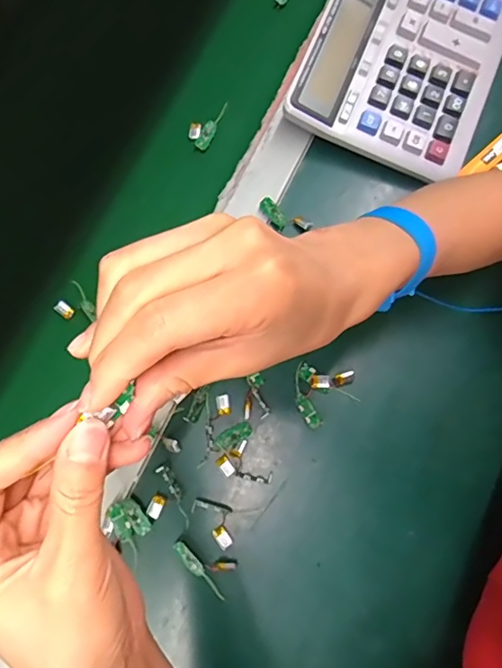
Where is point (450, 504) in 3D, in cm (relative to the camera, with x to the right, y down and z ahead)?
(15.3, 13.0, 40.0)

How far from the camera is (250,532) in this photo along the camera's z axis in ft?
1.31

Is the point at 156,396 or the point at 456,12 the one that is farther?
the point at 456,12

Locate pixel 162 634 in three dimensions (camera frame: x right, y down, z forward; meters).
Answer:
(-0.064, 0.217, 0.391)

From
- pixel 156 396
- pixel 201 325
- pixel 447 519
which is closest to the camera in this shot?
pixel 201 325

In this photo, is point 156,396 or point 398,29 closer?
point 156,396

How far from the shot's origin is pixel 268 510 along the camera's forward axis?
0.40m

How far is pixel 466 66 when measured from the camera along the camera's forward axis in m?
0.43

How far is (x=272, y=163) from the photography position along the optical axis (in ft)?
1.46

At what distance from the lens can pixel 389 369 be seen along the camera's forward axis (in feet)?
1.35

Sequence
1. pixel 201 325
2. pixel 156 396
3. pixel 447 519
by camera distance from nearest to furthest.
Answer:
1. pixel 201 325
2. pixel 156 396
3. pixel 447 519

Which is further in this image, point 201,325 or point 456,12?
point 456,12

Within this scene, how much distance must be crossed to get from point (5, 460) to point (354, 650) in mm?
307

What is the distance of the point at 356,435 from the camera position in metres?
0.41

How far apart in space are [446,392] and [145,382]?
0.28 m

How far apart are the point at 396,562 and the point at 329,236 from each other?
0.878ft

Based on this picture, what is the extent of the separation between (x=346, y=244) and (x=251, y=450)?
0.21 metres

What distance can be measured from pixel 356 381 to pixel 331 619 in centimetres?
17.3

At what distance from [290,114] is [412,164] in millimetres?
109

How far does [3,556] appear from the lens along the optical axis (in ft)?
0.67

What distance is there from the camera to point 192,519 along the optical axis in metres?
0.40

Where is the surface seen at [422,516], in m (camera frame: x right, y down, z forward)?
(0.131, 0.138, 0.400)

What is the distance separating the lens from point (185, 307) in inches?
7.15
